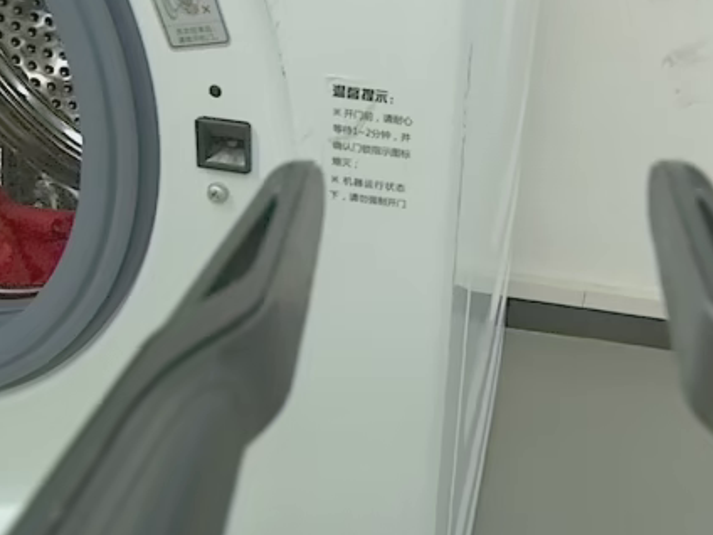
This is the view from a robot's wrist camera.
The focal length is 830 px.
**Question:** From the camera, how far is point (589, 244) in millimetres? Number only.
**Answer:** 984

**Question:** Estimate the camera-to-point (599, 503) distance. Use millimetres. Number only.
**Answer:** 823

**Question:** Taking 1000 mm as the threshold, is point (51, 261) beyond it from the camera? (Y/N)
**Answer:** N

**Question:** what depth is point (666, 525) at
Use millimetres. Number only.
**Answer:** 793

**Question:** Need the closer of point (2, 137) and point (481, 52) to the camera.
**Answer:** point (481, 52)

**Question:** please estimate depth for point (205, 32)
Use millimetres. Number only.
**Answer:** 323

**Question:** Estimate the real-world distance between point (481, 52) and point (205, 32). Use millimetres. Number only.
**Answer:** 108

